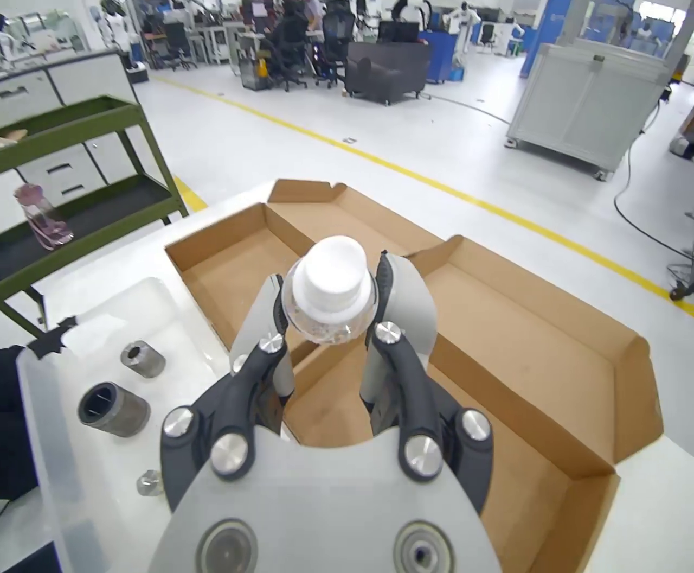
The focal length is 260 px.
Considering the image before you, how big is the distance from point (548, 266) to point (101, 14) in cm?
693.0

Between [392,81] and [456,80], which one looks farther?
[456,80]

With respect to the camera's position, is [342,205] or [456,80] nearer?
[342,205]

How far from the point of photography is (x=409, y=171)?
6.414 feet

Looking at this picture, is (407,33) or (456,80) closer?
(407,33)

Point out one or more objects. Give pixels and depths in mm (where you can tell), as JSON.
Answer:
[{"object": "black ragged strip", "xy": [56, 336], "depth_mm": 320}, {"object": "clear plastic tray", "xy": [32, 413]}, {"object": "white cap", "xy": [331, 296]}]

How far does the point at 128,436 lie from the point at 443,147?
2637 millimetres

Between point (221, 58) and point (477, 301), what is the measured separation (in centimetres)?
681.4

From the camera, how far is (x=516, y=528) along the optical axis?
0.25 meters

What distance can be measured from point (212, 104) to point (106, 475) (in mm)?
4079

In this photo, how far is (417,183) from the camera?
1.84 m

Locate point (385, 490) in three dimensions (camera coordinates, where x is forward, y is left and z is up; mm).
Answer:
(52, -10, -45)

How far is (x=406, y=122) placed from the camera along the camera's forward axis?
8.737ft

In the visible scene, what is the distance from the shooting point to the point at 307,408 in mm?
347

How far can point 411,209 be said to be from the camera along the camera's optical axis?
5.365 feet

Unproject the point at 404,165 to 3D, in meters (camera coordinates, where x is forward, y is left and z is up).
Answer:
(2.029, -0.532, 0.862)

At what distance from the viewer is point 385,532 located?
4.6cm

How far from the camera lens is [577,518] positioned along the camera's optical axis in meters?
0.22
